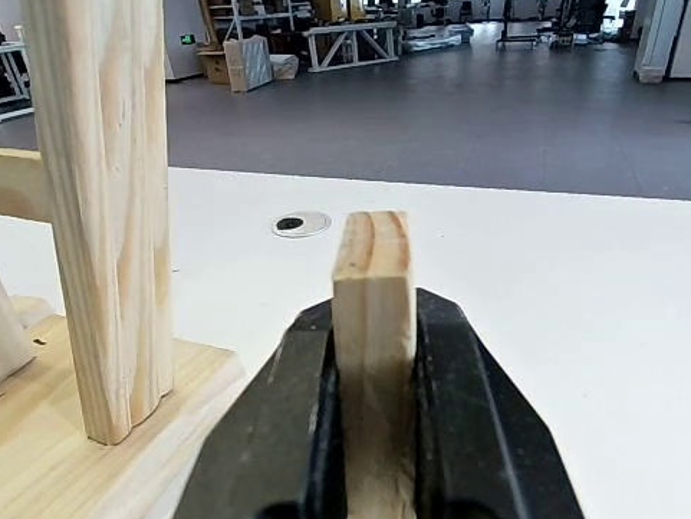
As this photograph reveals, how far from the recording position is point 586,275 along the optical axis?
32.7cm

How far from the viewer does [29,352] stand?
243 millimetres

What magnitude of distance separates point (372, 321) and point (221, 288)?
0.303 meters

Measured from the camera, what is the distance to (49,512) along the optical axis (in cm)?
16.6

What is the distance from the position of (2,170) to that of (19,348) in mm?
113

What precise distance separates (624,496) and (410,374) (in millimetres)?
181

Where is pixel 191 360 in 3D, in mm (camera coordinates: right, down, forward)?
(-83, 55, 238)

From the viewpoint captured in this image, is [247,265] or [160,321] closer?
[160,321]

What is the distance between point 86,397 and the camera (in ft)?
0.596

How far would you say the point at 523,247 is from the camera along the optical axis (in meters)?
0.368

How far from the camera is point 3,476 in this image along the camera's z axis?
0.594ft

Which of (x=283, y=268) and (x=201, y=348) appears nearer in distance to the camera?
(x=201, y=348)

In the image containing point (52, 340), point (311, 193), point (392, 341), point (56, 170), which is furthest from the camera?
point (311, 193)

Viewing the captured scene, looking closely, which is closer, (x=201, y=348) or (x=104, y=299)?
(x=104, y=299)

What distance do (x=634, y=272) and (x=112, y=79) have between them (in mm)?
349

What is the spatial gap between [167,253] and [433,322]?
139 millimetres

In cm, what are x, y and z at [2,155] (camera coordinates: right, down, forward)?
(-12.5, -3.7, 16.9)

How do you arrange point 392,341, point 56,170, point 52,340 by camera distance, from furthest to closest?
point 52,340
point 56,170
point 392,341

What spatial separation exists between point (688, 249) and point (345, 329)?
39.3 centimetres

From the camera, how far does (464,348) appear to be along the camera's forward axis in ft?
0.220

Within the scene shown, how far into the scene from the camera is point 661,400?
0.222 meters

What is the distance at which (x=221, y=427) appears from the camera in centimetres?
6.0

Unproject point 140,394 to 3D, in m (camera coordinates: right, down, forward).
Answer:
(-0.089, 0.059, 0.192)
